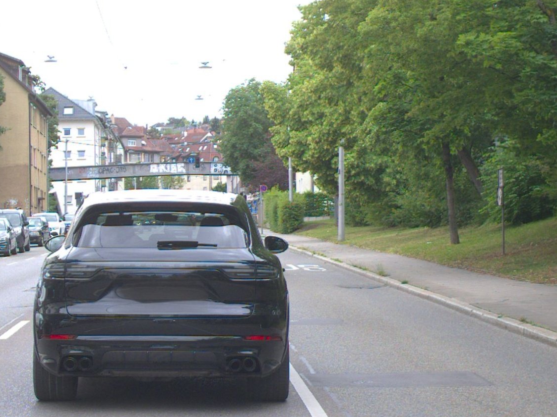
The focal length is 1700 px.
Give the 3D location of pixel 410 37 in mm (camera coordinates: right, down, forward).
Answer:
(2726, -3507, 35370)

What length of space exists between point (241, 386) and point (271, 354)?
38 cm

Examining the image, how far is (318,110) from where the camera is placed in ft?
244

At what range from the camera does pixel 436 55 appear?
39.8m

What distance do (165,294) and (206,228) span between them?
58cm

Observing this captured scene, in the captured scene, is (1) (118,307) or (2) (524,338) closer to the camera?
(1) (118,307)

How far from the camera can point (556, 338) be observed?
64.3 feet

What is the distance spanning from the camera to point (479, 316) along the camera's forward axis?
24.3m

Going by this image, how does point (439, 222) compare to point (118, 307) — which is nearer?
point (118, 307)

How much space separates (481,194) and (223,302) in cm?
4596

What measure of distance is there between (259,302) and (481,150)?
42.9 metres

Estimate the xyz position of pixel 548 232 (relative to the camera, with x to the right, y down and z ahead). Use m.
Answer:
(7.03, 0.62, 44.72)

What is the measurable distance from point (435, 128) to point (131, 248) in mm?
34124

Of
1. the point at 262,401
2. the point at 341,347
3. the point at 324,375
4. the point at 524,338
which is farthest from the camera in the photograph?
the point at 524,338

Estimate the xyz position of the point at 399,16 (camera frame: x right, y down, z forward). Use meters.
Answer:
(2.48, -3.92, 35.07)

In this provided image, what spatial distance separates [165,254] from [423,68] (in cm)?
3076

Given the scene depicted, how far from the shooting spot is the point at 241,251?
483 inches

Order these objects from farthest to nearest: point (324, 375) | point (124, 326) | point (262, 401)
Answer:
1. point (324, 375)
2. point (262, 401)
3. point (124, 326)

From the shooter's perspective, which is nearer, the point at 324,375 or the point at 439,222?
the point at 324,375

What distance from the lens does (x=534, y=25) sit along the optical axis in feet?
114

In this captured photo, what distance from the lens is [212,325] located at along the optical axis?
39.7 ft

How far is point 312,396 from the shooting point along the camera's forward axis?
13935 mm

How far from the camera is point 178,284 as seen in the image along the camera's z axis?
12.2 m
